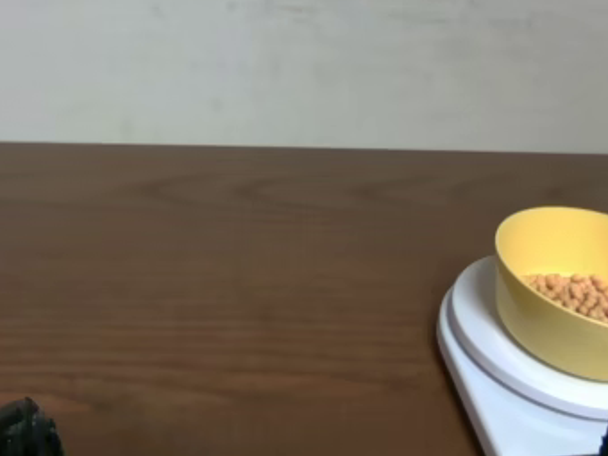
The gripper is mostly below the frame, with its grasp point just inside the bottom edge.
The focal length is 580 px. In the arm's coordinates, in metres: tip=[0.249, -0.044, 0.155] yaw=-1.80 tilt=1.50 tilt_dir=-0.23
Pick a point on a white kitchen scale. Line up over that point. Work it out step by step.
White kitchen scale: at (539, 408)
Spot straight below the gripper: below the image
Error right in the image: about 0.118 m
Error up in the image: about 0.149 m
Image right, in the arm's axes = (cos(yaw), sin(yaw)) = (cos(-1.80), sin(-1.80)) = (-0.227, -0.974)
Image up, in the arm's axes = (-sin(yaw), cos(yaw)) = (0.974, -0.227)
Move = error right * image right + error up * image up = 0.118 * (-0.227, -0.974) + 0.149 * (0.974, -0.227) = (0.118, -0.149) m
New position = tip + move = (0.249, -0.044) + (0.118, -0.149) = (0.367, -0.193) m
Length of the move = sqrt(0.118^2 + (-0.149)^2) = 0.190 m
Lined up before the move (within 0.02 m)? 0.190 >= 0.02, so no
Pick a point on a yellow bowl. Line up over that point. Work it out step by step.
Yellow bowl: at (555, 238)
Spot straight below the gripper: below the image
Error right in the image: about 0.146 m
Error up in the image: about 0.250 m
Image right, in the arm's axes = (cos(yaw), sin(yaw)) = (cos(-1.80), sin(-1.80)) = (-0.227, -0.974)
Image up, in the arm's axes = (-sin(yaw), cos(yaw)) = (0.974, -0.227)
Move = error right * image right + error up * image up = 0.146 * (-0.227, -0.974) + 0.250 * (0.974, -0.227) = (0.210, -0.199) m
New position = tip + move = (0.249, -0.044) + (0.210, -0.199) = (0.459, -0.243) m
Length of the move = sqrt(0.210^2 + (-0.199)^2) = 0.289 m
Lined up before the move (within 0.02 m)? 0.289 >= 0.02, so no
